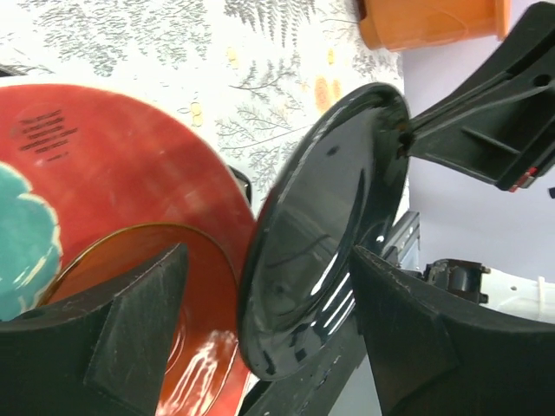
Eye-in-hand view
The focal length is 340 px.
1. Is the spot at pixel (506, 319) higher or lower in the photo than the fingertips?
In the photo, the spot at pixel (506, 319) appears lower than the fingertips.
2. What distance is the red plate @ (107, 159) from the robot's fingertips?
Something like 83 millimetres.
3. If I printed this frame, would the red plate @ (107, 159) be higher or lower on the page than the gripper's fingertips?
In the frame, the red plate @ (107, 159) appears higher than the gripper's fingertips.
